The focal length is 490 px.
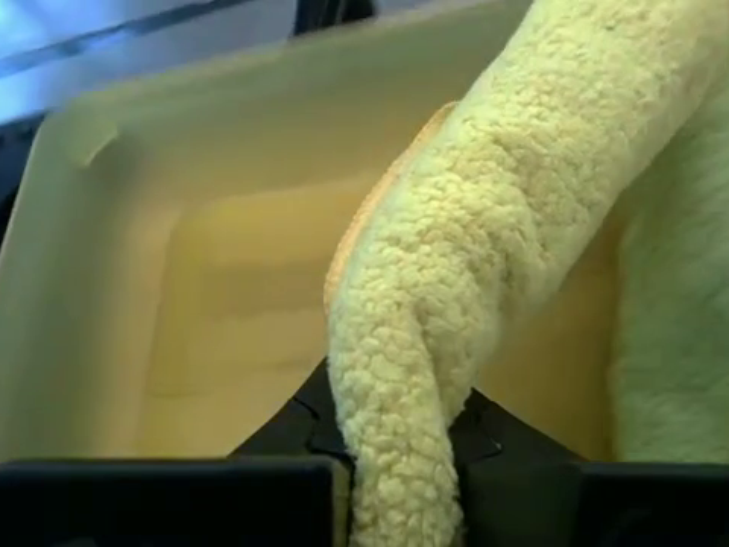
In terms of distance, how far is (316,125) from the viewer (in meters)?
0.204

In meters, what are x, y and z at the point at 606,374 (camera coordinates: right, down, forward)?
(0.072, 0.030, 0.149)

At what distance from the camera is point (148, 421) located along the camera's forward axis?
181 mm

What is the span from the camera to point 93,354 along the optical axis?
196 millimetres

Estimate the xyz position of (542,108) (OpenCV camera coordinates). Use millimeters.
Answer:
(31, -29, 89)

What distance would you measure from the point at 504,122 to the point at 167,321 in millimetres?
158

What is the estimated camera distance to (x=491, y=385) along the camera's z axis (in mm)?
156

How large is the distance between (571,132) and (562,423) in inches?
3.67

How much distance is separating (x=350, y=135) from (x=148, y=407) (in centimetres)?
13.4

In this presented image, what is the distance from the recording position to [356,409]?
6.5 cm

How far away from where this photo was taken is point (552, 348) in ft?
0.510

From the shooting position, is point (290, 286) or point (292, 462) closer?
point (292, 462)

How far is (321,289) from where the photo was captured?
18.5 cm

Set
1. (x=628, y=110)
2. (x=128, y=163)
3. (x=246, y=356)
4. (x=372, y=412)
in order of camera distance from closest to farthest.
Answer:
(x=372, y=412)
(x=628, y=110)
(x=246, y=356)
(x=128, y=163)

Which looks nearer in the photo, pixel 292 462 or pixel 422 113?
pixel 292 462

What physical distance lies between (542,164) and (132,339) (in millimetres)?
174

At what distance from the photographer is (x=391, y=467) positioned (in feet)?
0.197

